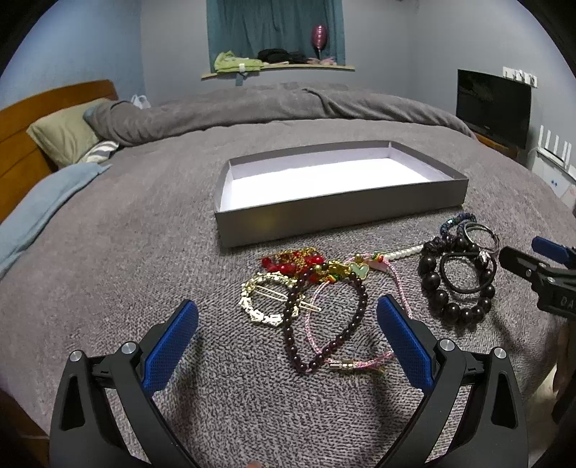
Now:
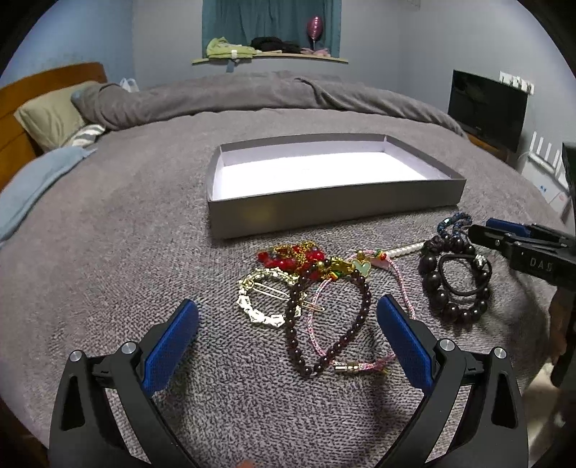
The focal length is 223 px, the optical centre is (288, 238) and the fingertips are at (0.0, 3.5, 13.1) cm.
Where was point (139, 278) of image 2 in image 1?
[152, 283]
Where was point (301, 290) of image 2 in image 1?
[299, 292]
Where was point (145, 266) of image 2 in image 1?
[158, 272]
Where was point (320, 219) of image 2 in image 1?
[323, 226]
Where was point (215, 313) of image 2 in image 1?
[219, 314]
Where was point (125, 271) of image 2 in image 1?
[139, 278]
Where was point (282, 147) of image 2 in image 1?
[290, 158]
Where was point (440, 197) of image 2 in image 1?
[443, 199]
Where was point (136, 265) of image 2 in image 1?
[149, 271]
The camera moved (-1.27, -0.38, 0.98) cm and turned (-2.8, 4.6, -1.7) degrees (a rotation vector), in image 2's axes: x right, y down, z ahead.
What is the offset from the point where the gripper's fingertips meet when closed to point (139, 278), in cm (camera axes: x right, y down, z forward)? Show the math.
Same point in image 1: (152, 283)
Lens distortion: too large to triangulate
Depth: about 13.3 cm
Right of the camera: about -10.8 cm
Down from the camera: about 2.9 cm
Offset = (right, down, depth) - fingertips = (-10.8, 2.9, 13.3) - (0.0, 3.5, 13.1) = (-10.8, -0.6, 0.2) cm
Between the fingers? no
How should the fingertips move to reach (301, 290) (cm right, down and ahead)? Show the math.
Same point in image 1: (299, 292)
Lens distortion: small
Corrected for the turn = (299, 292) rotated by (2.8, -4.6, 1.7) degrees = (280, 281)
Parallax in x = 280 - 301 = -21 px
Pixels from centre = 280 - 288 = -8 px
Depth = (focal length * move right - pixels from centre * move ahead) / parallax = (223 * (-1.27) - (-8) * 0.98) / (-21) = (-283.21 - (-7.84)) / (-21) = -275.37 / (-21) = 13.1 cm
Right of the camera = (x - centre x) * depth / focal length = (301 - 288) * 13.1 / 223 = 0.8 cm
Down from the camera = (y - centre y) * depth / focal length = (290 - 238) * 13.1 / 223 = 3.1 cm
Offset = (right, down, depth) - fingertips = (0.8, 3.1, 13.1) - (0.0, 3.5, 13.1) = (0.8, -0.4, 0.0) cm
Between the fingers? yes
